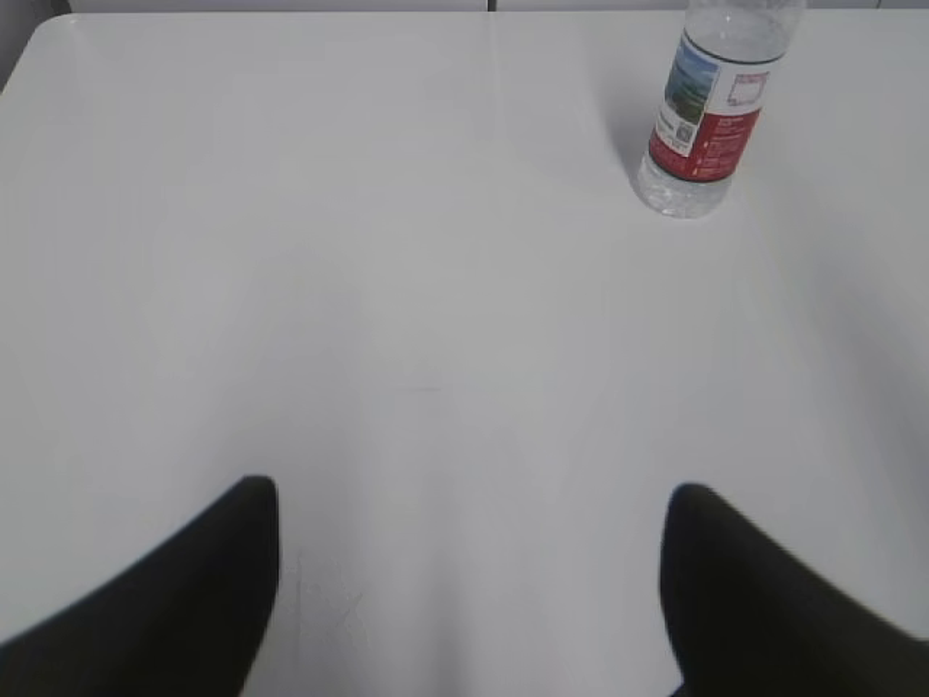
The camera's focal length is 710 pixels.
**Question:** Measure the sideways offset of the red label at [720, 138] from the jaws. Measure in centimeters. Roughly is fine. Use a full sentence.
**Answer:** The side-to-side move that centers the gripper on the red label at [720, 138] is 15 centimeters right.

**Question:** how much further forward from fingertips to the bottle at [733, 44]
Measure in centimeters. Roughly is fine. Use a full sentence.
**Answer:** Measured along the approach axis, the fingertips are short of the bottle at [733, 44] by 33 centimeters.

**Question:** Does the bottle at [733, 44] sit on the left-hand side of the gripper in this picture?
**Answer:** No.

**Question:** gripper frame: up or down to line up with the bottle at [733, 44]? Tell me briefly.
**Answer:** Shift up.

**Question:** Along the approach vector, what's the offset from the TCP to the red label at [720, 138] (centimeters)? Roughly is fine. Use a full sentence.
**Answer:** Along where the gripper points, the separation between its tips and the red label at [720, 138] is 35 centimeters.

